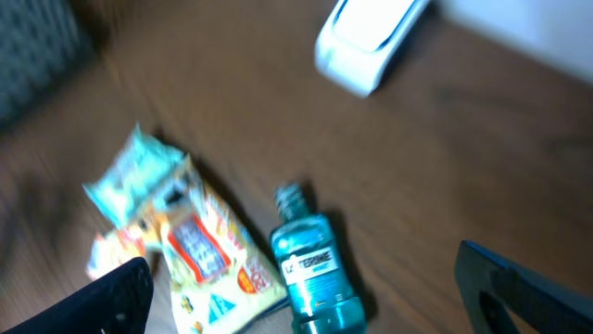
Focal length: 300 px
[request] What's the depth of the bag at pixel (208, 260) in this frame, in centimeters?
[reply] About 35 cm
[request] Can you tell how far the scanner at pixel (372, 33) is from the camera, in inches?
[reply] About 13 in
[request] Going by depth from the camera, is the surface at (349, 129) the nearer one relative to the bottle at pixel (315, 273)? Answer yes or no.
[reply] No
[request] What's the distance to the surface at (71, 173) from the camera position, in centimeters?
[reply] About 46 cm
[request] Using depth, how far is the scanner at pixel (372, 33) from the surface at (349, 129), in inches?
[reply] About 5 in
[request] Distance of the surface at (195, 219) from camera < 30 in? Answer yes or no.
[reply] Yes
